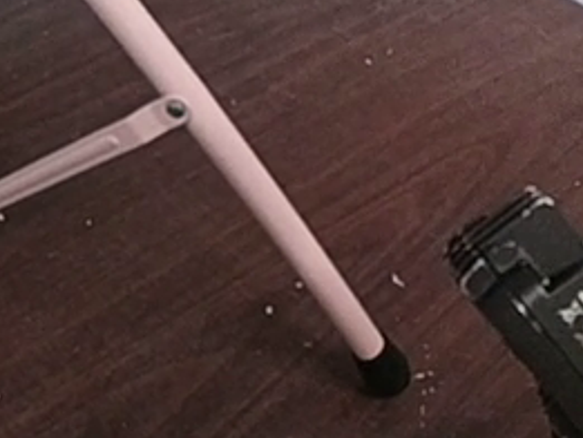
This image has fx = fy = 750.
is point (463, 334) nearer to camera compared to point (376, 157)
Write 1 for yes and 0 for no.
1
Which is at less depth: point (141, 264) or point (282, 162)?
Point (141, 264)
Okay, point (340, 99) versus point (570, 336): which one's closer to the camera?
Point (570, 336)
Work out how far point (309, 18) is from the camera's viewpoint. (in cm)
54.5 centimetres
